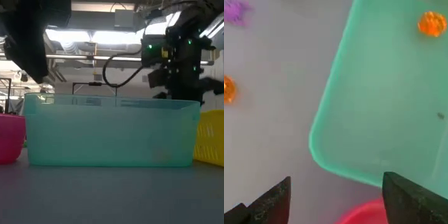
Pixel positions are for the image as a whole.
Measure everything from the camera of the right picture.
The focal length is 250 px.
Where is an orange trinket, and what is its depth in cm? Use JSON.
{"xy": [432, 22], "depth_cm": 21.6}
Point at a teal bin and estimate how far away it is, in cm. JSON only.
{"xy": [421, 100], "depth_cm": 22.6}
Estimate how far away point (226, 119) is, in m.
0.214
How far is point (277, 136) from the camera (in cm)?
21.6
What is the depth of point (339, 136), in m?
0.219
